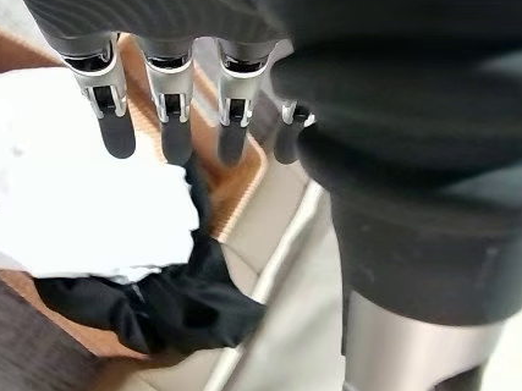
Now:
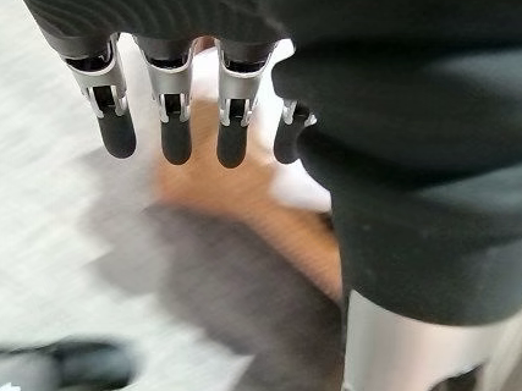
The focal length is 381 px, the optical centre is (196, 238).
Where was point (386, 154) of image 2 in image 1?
on the gripper
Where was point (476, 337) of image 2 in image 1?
on the gripper
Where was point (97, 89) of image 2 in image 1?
on the gripper
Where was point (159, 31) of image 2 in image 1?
on the gripper
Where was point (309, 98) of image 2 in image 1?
on the gripper
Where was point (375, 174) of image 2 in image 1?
on the gripper
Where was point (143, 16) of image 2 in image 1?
on the gripper
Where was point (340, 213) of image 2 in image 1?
on the gripper
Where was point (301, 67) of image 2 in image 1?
on the gripper
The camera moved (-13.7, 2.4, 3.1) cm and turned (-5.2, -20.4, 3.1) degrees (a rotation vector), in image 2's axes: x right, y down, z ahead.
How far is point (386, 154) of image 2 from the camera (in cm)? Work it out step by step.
In image 1: it moves with the camera, so can't triangulate
Estimated depth ≈ 6.2 cm
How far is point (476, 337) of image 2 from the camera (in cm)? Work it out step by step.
In image 1: it moves with the camera, so can't triangulate
Estimated depth ≈ 7.4 cm
